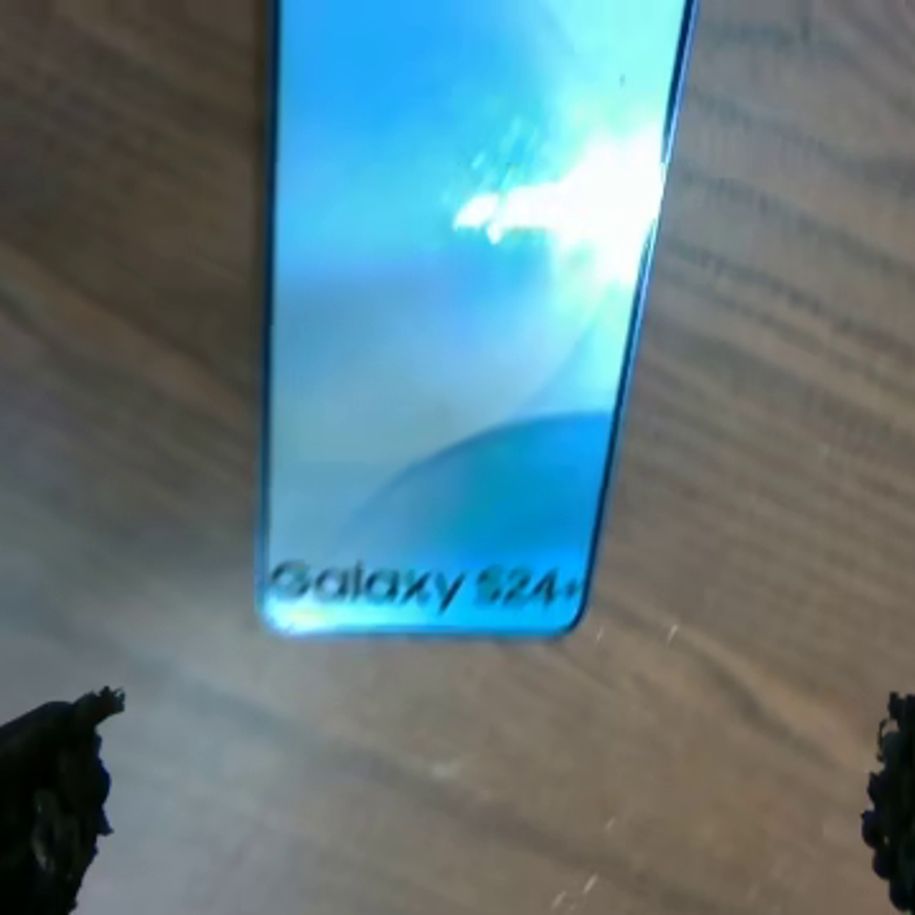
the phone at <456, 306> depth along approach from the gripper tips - 89 millimetres
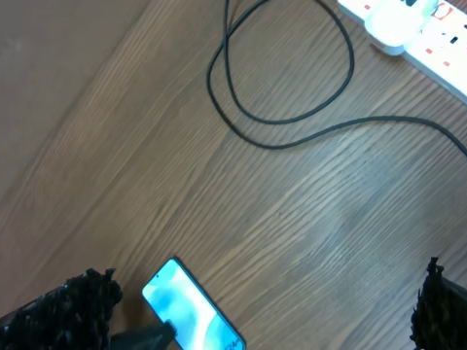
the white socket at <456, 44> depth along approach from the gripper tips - 278 millimetres
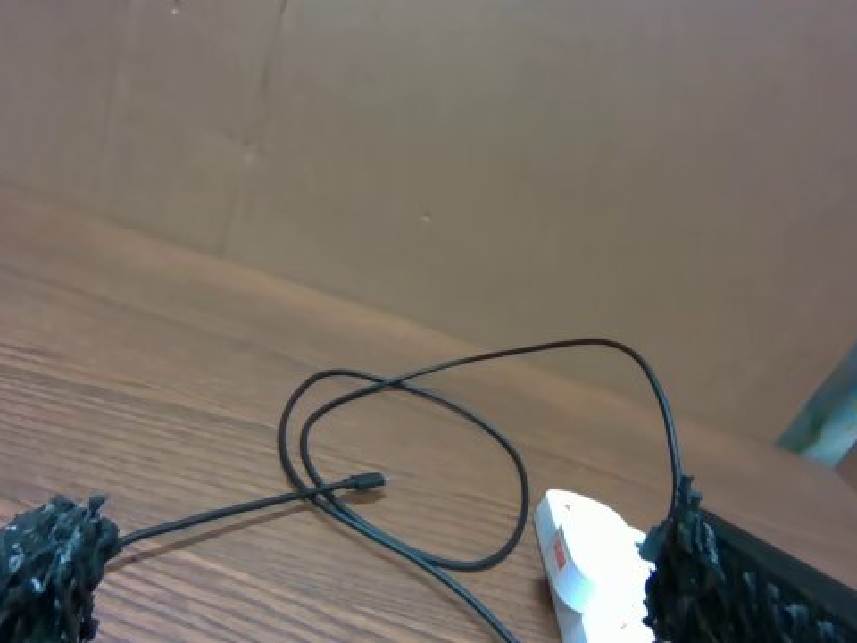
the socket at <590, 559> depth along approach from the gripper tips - 160 millimetres
